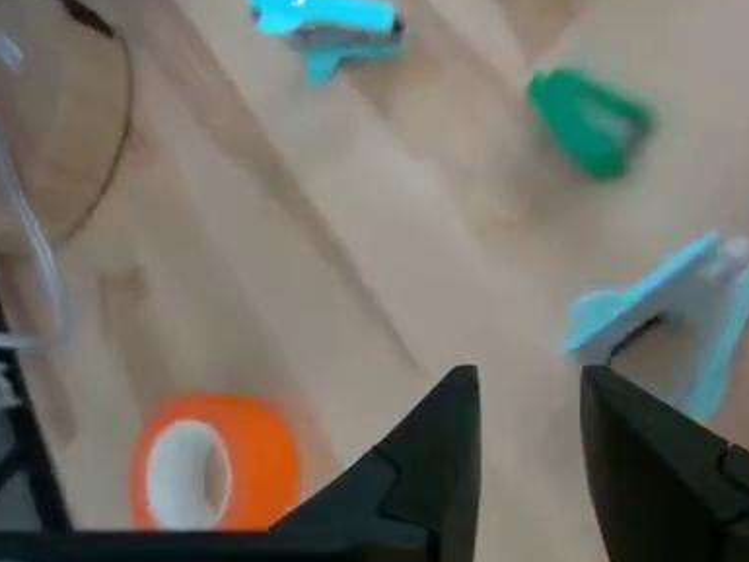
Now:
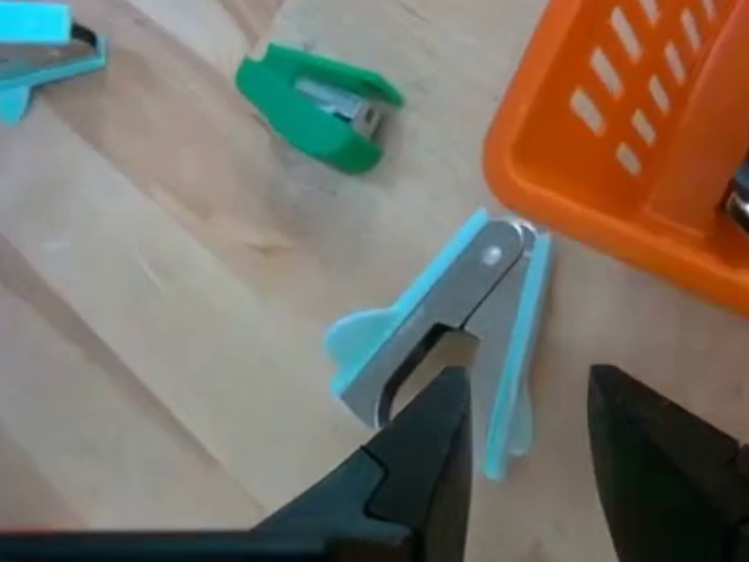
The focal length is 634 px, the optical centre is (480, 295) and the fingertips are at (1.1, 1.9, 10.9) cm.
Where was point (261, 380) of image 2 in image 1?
[486, 325]
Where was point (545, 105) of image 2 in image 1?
out of view
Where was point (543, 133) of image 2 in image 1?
out of view
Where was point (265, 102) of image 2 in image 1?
[550, 112]
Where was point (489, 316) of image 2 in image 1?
[701, 314]
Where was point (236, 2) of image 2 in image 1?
[519, 19]
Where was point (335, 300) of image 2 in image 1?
[564, 274]
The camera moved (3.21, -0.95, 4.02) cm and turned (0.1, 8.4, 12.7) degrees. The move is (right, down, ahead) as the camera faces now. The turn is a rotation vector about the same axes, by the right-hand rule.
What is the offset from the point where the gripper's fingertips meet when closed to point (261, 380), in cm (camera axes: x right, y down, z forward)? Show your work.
Same point in image 1: (486, 325)
Lens distortion: small
Corrected for the turn = (486, 325) rotated by (-0.1, -8.4, -12.7) degrees = (400, 335)
Disparity in x = 400 - 261 = 139 px
Pixels from centre = 400 - 480 = -80 px
Depth = (focal length · move right - pixels from centre · move ahead) / disparity = (634 · 3.21 - (-80) · 4.02) / 139 = (2035.14 - (-321.6)) / 139 = 2356.74 / 139 = 17.0 cm
Right of the camera = (x - centre x) · depth / focal length = (261 - 480) · 17.0 / 634 = -5.9 cm
Down from the camera = (y - centre y) · depth / focal length = (380 - 295) · 17.0 / 634 = 2.3 cm
Offset = (right, down, depth) - fingertips = (-5.9, 2.3, 17.0) - (1.1, 1.9, 10.9) = (-7.0, 0.4, 6.1) cm
Between the fingers? no
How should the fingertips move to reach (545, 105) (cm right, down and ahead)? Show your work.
Same point in image 1: out of view, so can't triangulate
Depth ≈ 9.2 cm
Right of the camera = (x - centre x) · depth / focal length = (545 - 480) · 9.2 / 634 = 0.9 cm
Down from the camera = (y - centre y) · depth / focal length = (105 - 295) · 9.2 / 634 = -2.8 cm
Offset = (right, down, depth) - fingertips = (0.9, -2.8, 9.2) - (1.1, 1.9, 10.9) = (-0.2, -4.7, -1.7) cm
Between the fingers? no
